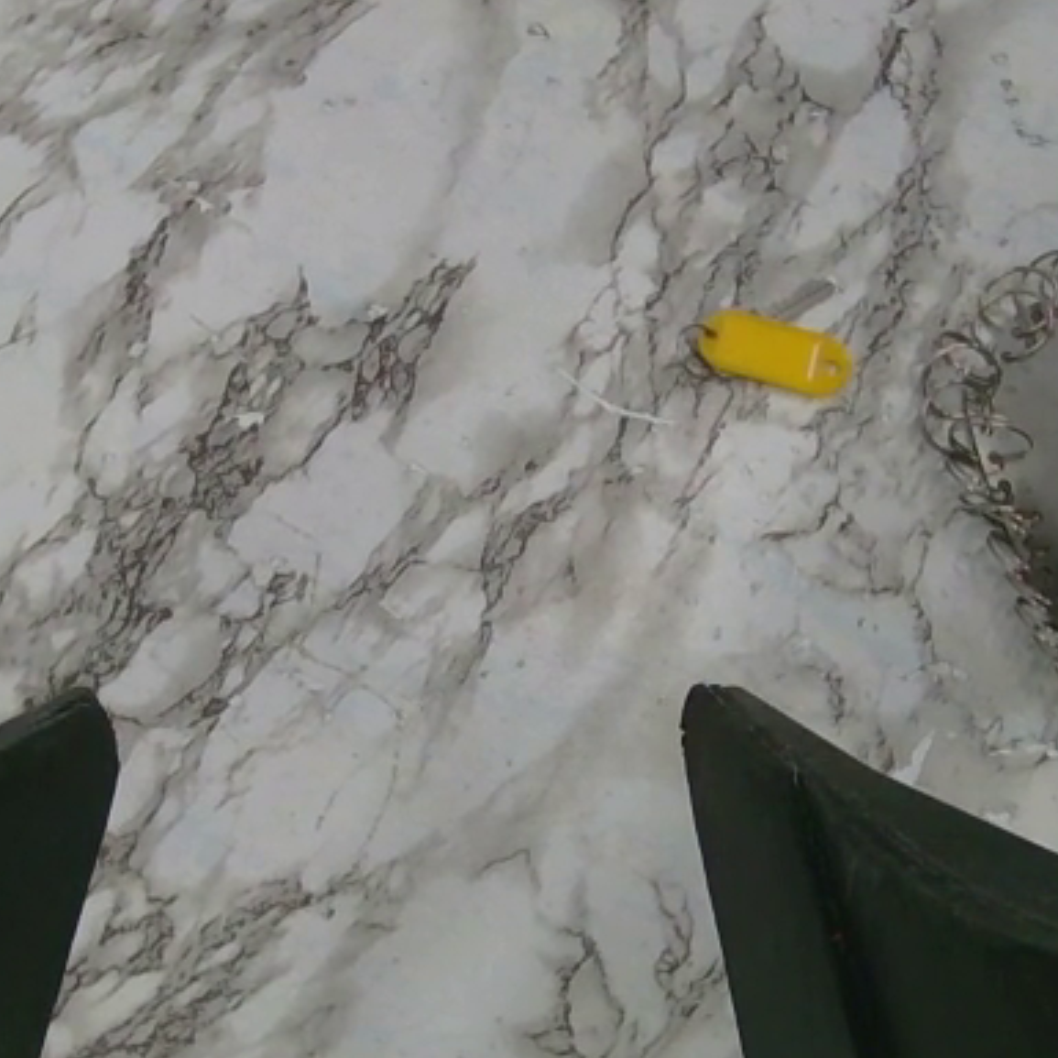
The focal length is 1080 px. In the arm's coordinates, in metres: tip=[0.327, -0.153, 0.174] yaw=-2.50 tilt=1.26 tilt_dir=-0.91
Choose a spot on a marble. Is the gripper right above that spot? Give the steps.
Marble: pixel (179, 303)
Going straight down, the gripper lands at: (451, 863)
Offset right in the picture ≈ -0.088 m
Offset up in the picture ≈ 0.181 m
Picture right, in the arm's axes = (cos(yaw), sin(yaw)) = (cos(-2.50), sin(-2.50)) = (-0.801, -0.598)
Picture up, in the arm's axes = (-sin(yaw), cos(yaw)) = (0.598, -0.801)
Move = offset right × picture right + offset up × picture up = -0.088 × (-0.801, -0.598) + 0.181 × (0.598, -0.801) = (0.179, -0.092) m
Goal = tip + move = (0.327, -0.153) + (0.179, -0.092) = (0.506, -0.245) m
Length of the move = √(0.179² + (-0.092)²) = 0.201 m
Lined up (within 0.02 m)? 0.201 ≥ 0.02, so no
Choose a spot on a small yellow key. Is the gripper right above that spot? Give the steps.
Small yellow key: pixel (748, 344)
Going straight down, the gripper lands at: (451, 863)
Offset right in the picture ≈ 0.097 m
Offset up in the picture ≈ 0.156 m
Picture right, in the arm's axes = (cos(yaw), sin(yaw)) = (cos(-2.50), sin(-2.50)) = (-0.801, -0.598)
Picture up, in the arm's axes = (-sin(yaw), cos(yaw)) = (0.598, -0.801)
Move = offset right × picture right + offset up × picture up = 0.097 × (-0.801, -0.598) + 0.156 × (0.598, -0.801) = (0.016, -0.183) m
Goal = tip + move = (0.327, -0.153) + (0.016, -0.183) = (0.343, -0.336) m
Length of the move = √(0.016² + (-0.183)²) = 0.184 m
Lined up (within 0.02 m)? 0.184 ≥ 0.02, so no
